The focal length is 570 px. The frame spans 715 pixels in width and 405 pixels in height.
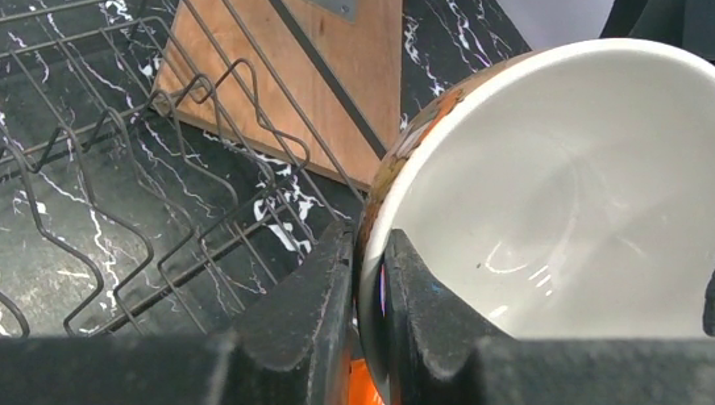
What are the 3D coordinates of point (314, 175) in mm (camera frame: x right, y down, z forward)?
(-36, -23, 478)

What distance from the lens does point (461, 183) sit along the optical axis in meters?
0.15

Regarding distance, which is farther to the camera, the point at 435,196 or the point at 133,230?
the point at 133,230

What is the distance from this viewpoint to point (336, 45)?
533mm

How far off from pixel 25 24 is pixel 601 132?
0.38 m

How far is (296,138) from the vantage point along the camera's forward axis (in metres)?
0.46

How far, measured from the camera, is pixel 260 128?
1.473 ft

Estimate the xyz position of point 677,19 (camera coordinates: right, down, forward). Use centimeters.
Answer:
(11.9, -6.8, 20.3)

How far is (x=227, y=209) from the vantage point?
0.42 metres

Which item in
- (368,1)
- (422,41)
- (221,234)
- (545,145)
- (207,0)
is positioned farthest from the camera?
(422,41)

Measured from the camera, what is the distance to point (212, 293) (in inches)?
15.33

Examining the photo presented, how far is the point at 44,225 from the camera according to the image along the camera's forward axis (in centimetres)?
34.3

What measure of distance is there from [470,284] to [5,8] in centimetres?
37.2

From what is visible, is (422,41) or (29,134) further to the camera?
(422,41)

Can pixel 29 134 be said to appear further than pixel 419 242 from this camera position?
Yes

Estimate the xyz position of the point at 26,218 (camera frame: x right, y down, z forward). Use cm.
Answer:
(-19.4, 0.9, 34.0)

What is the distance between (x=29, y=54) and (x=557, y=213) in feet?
1.18

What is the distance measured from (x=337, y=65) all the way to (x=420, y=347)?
0.48 m

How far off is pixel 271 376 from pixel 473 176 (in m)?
0.12

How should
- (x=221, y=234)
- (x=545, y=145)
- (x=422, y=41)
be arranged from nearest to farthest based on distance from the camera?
(x=545, y=145) < (x=221, y=234) < (x=422, y=41)

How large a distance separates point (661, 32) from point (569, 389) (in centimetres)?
21.1

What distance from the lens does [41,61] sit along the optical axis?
0.38 meters

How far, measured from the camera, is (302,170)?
1.510 ft
